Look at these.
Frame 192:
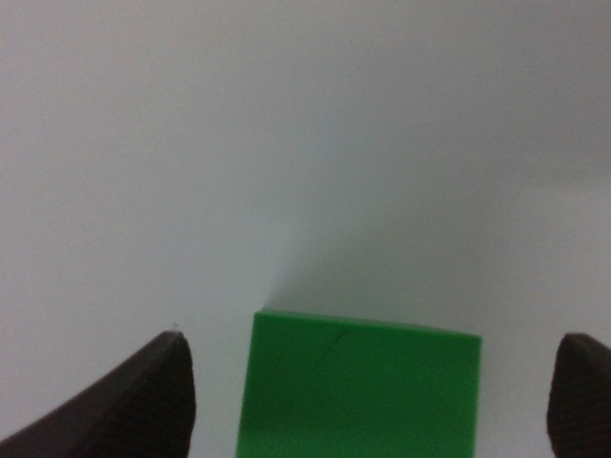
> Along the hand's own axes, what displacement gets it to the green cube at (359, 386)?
left by 0.1 cm / down by 1.0 cm / forward by 1.4 cm
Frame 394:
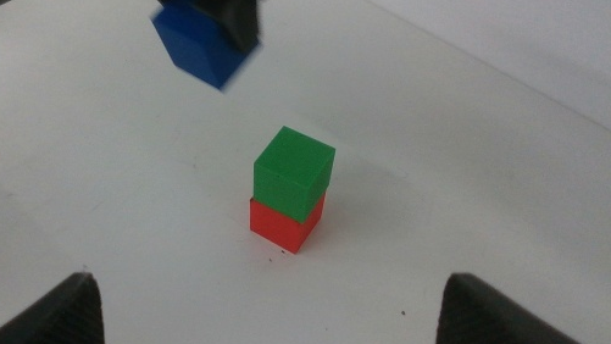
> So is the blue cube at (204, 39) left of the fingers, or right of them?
left
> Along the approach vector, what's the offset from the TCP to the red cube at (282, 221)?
about 33.4 cm
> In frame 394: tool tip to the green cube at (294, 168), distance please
about 32.4 cm
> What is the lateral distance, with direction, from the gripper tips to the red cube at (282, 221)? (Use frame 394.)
right by 3.1 cm
